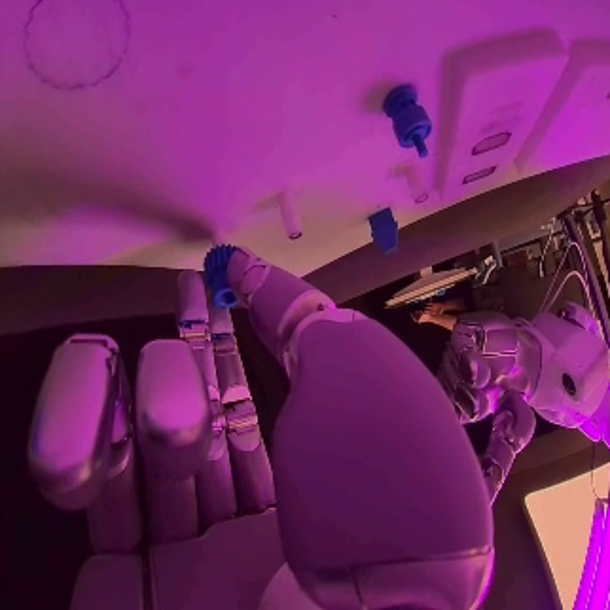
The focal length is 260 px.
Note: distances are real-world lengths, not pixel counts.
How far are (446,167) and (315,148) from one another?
8.4 centimetres

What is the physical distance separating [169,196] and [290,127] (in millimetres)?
51

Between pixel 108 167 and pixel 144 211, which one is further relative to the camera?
pixel 144 211

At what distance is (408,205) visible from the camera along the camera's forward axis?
191 millimetres

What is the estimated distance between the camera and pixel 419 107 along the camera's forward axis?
0.08 m

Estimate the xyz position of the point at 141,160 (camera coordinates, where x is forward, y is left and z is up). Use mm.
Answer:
(70, 52, 41)

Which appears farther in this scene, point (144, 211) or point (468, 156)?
point (468, 156)

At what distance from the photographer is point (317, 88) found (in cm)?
7.5

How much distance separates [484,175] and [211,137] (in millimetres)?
168

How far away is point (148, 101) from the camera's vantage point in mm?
54

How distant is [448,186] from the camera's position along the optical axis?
15.6cm

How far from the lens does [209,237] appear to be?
13.6 cm

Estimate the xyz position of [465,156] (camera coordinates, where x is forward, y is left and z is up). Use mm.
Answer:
(122, -88, 69)

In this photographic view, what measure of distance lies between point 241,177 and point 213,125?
3.0cm

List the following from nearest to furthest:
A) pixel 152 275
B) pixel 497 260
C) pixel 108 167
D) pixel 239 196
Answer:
pixel 108 167 < pixel 239 196 < pixel 152 275 < pixel 497 260

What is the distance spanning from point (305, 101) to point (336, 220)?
0.339 feet

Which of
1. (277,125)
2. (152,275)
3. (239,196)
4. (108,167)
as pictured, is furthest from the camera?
(152,275)

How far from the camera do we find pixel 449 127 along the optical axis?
0.339 ft

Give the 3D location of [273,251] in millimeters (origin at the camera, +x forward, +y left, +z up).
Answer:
(189, 23, 32)

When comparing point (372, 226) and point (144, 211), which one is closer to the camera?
point (144, 211)

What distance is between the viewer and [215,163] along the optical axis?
0.292ft

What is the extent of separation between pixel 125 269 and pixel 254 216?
81mm

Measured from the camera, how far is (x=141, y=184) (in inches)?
3.10
